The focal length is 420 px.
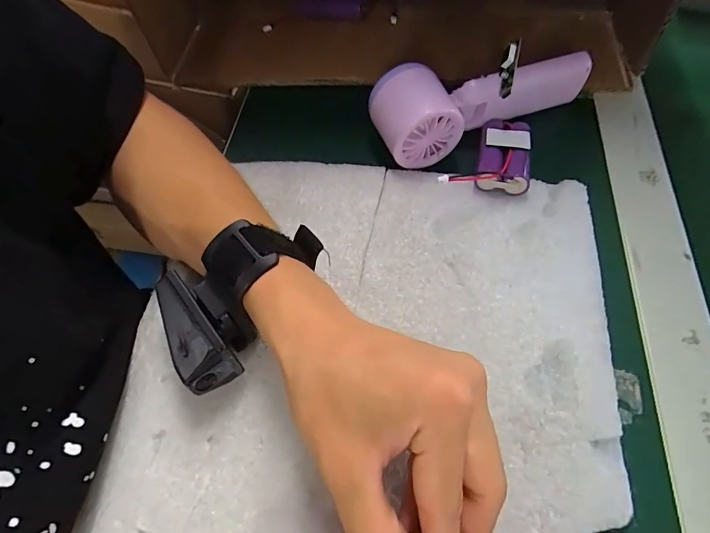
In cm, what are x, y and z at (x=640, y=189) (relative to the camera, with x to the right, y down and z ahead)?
(21.0, -5.7, 30.7)

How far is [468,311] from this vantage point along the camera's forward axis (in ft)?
0.831

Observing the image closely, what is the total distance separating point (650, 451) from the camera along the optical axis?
0.722 feet

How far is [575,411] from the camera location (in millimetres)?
222

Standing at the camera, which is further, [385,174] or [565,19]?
[565,19]

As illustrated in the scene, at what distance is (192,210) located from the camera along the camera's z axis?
0.243 metres

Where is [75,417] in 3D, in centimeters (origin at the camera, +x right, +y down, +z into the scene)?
(-14.0, 7.6, 20.9)

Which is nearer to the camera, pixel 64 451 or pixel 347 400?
pixel 347 400

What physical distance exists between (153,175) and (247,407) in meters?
0.150

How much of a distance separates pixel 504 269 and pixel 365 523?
0.170 meters

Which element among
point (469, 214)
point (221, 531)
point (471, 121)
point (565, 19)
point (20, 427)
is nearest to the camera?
point (20, 427)

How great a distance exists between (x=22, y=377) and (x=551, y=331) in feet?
0.875

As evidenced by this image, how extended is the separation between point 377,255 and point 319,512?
14.9 cm

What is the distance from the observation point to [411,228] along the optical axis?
282 mm

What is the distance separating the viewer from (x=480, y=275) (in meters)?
0.264

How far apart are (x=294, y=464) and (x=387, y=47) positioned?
15.73 inches

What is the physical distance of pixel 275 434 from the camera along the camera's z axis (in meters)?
0.226

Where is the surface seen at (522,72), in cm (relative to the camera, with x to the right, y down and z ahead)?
(12.2, -14.1, 30.4)

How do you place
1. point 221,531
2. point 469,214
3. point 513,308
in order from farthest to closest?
1. point 469,214
2. point 513,308
3. point 221,531

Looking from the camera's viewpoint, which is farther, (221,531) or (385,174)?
(385,174)

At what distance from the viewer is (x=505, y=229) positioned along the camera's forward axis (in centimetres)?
27.9

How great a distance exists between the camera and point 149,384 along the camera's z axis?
9.51 inches

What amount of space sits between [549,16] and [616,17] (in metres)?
0.066
